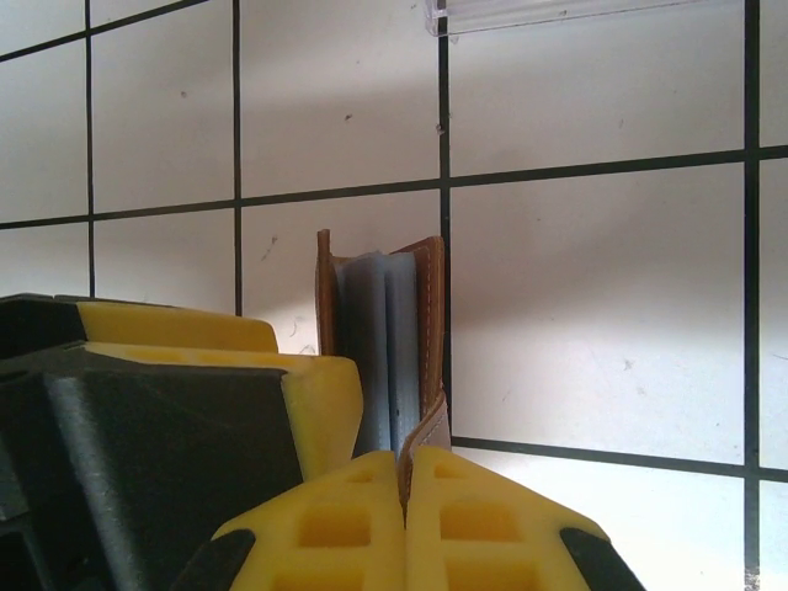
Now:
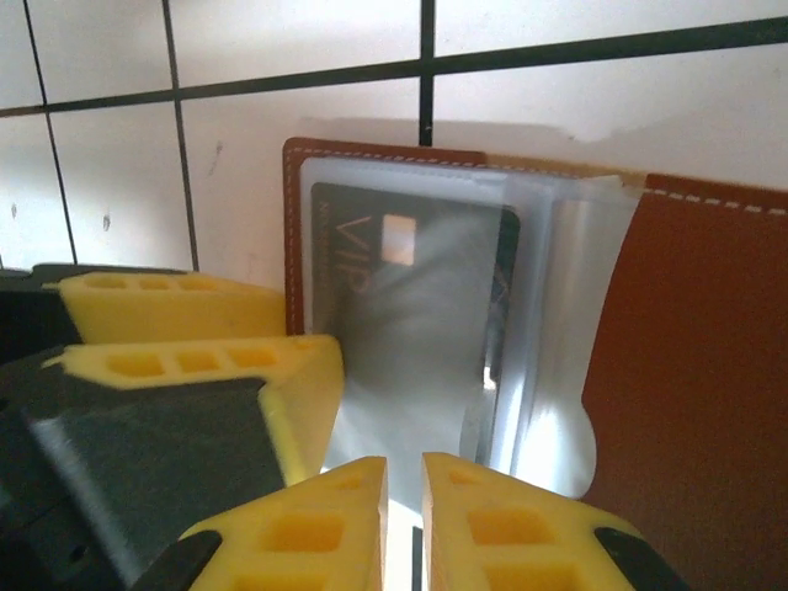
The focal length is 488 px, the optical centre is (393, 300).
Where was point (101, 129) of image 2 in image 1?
[151, 231]
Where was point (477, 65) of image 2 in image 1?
[477, 182]
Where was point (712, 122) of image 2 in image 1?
[612, 209]
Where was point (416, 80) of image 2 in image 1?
[437, 191]
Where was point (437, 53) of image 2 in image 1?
[452, 174]
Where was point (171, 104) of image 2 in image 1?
[231, 209]
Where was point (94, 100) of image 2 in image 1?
[148, 209]
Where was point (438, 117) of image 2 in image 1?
[453, 212]
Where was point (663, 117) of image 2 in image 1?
[587, 207]
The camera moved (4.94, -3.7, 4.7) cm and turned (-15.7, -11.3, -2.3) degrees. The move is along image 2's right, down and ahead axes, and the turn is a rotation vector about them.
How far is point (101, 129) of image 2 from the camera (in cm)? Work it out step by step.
Same point in image 1: (151, 231)
Lens distortion: small
Corrected for the turn = (151, 231) rotated by (15.7, 11.3, 2.3) degrees = (254, 88)
Disparity in x = 254 − 101 = 153 px
Pixels from centre = 254 − 393 = -139 px
Depth = (focal length × move right − pixels from centre × move ahead) / disparity = (488 × 4.94 − (-139) × 4.7) / 153 = (2410.72 − (-653.3)) / 153 = 3064.02 / 153 = 20.0 cm
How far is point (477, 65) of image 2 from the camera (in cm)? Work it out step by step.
Same point in image 1: (477, 182)
Lens distortion: small
Corrected for the turn = (477, 182) rotated by (15.7, 11.3, 2.3) degrees = (607, 19)
Disparity in x = 607 − 477 = 130 px
Pixels from centre = 607 − 393 = 214 px
Depth = (focal length × move right − pixels from centre × move ahead) / disparity = (488 × 4.94 − 214 × 4.7) / 130 = (2410.72 − 1005.8) / 130 = 1404.92 / 130 = 10.8 cm
